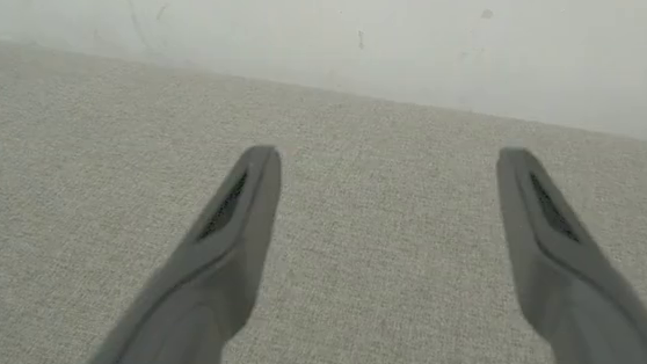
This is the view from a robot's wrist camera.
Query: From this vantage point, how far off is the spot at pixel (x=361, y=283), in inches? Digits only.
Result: 11.9
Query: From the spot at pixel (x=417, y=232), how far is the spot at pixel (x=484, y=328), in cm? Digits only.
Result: 7.0
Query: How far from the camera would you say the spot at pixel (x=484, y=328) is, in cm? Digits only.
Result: 28.1
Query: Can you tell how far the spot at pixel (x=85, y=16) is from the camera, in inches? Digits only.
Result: 27.2
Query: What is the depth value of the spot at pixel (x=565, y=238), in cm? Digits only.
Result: 8.6
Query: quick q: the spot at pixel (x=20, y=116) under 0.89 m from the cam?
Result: Yes
